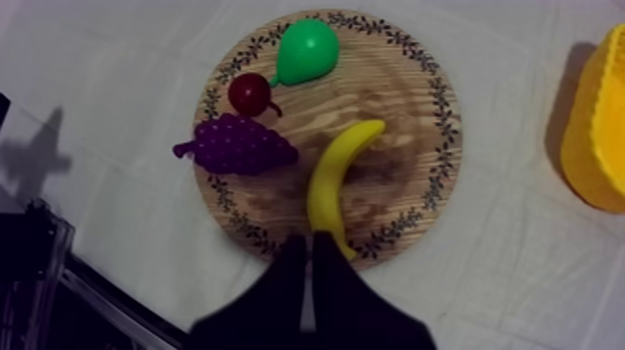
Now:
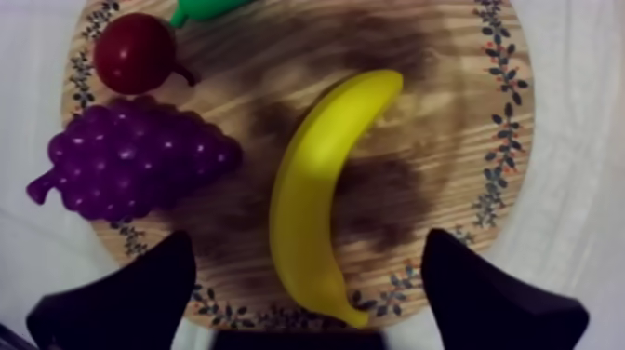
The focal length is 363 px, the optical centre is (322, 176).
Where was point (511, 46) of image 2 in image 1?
[450, 111]
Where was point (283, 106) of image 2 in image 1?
[323, 134]
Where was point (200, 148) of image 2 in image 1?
[278, 145]
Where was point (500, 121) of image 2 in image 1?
[440, 151]
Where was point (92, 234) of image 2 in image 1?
[197, 190]
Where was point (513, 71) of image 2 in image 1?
[449, 124]
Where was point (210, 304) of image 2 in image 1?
[263, 240]
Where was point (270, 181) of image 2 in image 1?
[311, 172]
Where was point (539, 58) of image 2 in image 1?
[471, 120]
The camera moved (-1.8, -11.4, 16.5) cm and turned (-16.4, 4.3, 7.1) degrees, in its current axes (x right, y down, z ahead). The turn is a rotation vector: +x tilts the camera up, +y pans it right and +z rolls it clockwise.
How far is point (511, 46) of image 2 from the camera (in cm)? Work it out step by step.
In image 1: (450, 111)
Lens distortion: too large to triangulate
Depth ≈ 18.9 cm
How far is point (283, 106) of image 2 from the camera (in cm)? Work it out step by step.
In image 1: (323, 134)
Lens distortion: small
Corrected for the turn = (323, 134) rotated by (16.4, -4.3, -7.1) degrees = (282, 24)
Shift in y = 24 - 106 = -82 px
Pixels from centre = 24 - 176 = -152 px
Depth = (focal length · move down - pixels from centre · move ahead) / shift = (363 · (-11.4) - (-152) · 16.5) / (-82) = (-4138.2 - (-2508)) / (-82) = -1630.2 / (-82) = 19.9 cm
